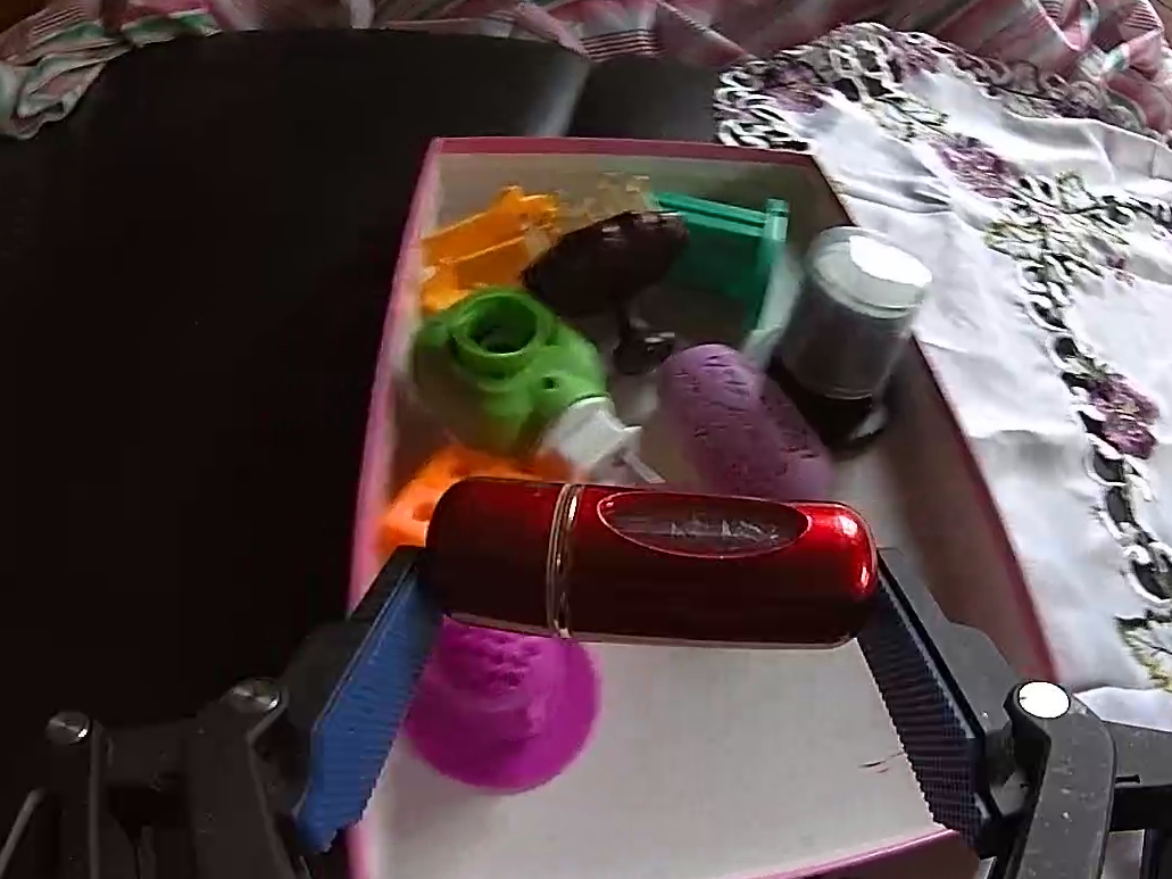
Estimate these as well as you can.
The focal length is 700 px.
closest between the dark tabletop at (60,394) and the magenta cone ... the magenta cone
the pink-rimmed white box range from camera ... 7 inches
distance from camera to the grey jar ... 8 inches
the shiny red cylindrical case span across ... 1 inch
